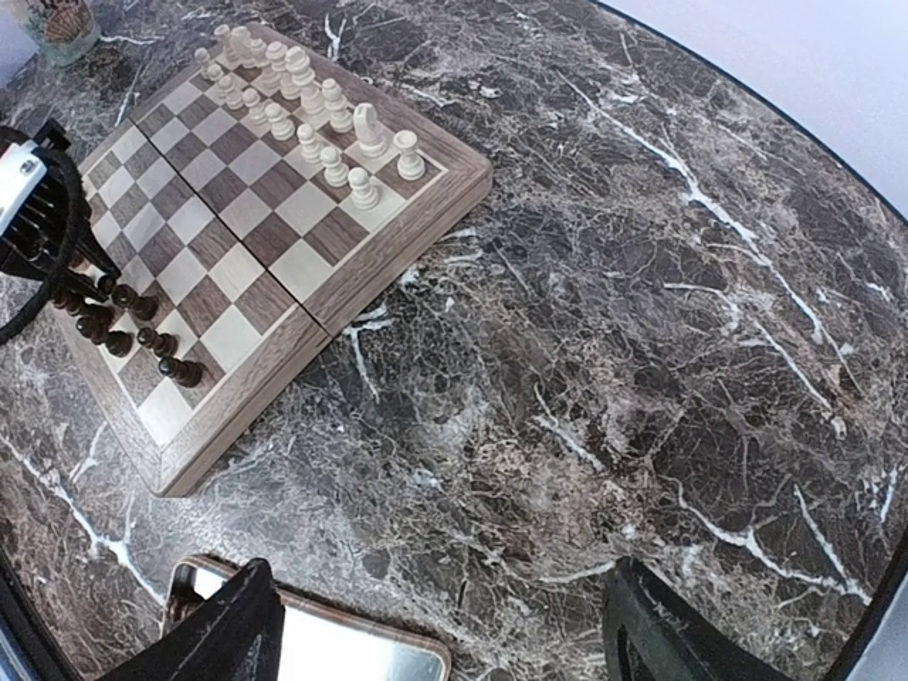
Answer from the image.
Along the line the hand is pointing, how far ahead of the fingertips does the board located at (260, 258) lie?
8.2 inches
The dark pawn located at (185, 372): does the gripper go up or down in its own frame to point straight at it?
down
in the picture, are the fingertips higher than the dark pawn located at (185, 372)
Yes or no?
no
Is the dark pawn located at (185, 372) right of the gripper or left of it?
left
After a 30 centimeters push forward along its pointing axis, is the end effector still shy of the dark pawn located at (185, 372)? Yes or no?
no
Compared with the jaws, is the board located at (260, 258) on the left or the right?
left
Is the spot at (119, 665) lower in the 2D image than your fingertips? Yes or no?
yes
